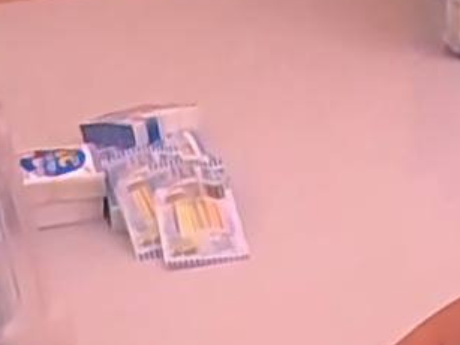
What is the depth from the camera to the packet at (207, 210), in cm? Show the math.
Edges: (192, 163), (208, 265)
Real span across the line of sight ≈ 8.1 cm
Span in the image = √((208 - 192)² + (265 - 163)²) = 103 px
Focal length ≈ 960 px
Distance = focal length × real span / span in the image = 960 × 8.1 / 103 = 75.5 cm
